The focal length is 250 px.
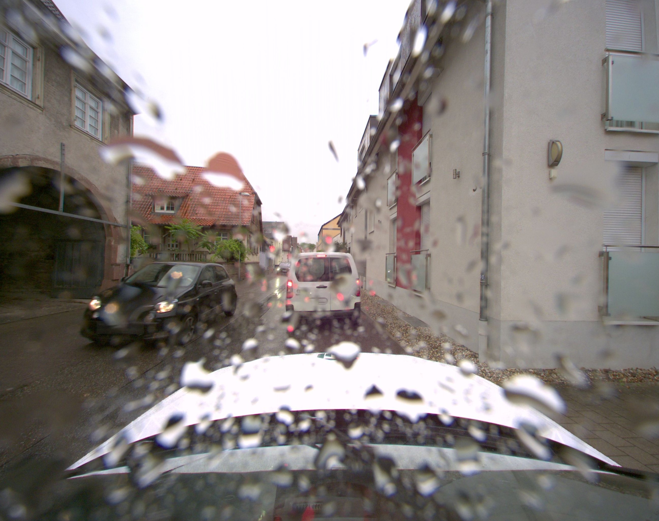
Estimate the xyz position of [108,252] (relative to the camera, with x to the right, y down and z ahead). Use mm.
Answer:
(-7562, -222, 8248)

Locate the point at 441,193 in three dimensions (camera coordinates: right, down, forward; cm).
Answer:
(238, -143, 546)

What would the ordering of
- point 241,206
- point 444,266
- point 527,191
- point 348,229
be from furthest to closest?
1. point 348,229
2. point 241,206
3. point 444,266
4. point 527,191

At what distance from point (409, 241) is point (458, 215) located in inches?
101

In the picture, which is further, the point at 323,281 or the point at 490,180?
the point at 323,281

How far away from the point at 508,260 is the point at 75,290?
12049mm

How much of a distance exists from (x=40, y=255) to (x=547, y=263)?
13.7 metres

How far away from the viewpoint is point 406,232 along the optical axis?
7639 millimetres

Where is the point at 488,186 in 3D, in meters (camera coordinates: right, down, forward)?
(2.45, -1.13, 3.92)

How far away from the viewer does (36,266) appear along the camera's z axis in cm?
814

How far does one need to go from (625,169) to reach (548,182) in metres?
1.51

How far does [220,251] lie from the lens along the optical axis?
16229 mm

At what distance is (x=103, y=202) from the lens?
7.87 metres

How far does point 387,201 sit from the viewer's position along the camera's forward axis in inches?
379

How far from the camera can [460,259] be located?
4671 mm

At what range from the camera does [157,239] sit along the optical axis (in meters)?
18.1

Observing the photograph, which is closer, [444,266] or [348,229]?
[444,266]

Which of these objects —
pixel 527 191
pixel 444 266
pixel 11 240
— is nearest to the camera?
pixel 527 191

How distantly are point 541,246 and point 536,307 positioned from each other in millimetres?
904

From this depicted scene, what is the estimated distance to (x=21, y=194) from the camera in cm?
803

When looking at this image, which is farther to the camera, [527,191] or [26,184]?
[26,184]

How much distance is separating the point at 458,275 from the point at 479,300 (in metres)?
0.88

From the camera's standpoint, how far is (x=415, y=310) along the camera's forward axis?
6.87 metres
